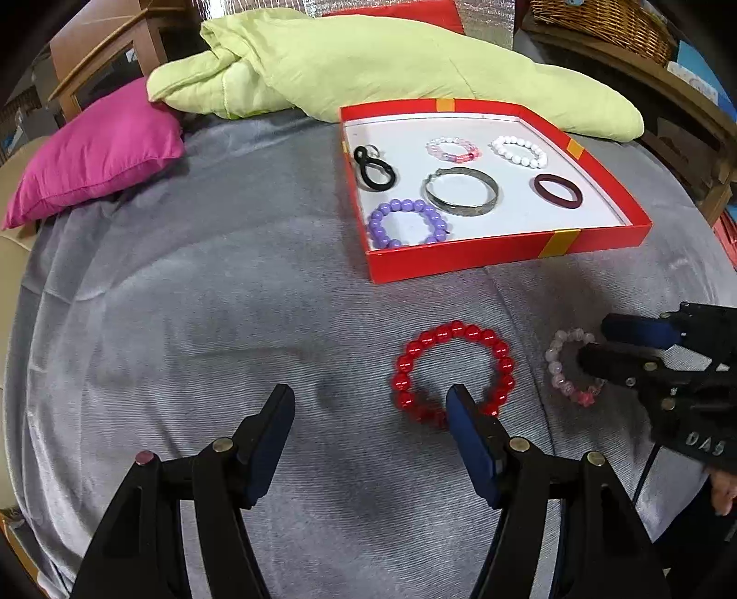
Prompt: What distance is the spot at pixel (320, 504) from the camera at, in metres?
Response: 0.113 m

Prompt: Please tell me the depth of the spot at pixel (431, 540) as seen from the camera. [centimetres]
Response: 10.0 cm

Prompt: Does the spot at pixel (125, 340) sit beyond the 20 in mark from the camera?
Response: no

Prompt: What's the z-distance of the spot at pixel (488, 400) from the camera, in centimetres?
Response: 13.1 cm

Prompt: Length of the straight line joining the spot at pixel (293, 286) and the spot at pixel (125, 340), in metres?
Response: 0.165 m

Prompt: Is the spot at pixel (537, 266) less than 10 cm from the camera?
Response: no

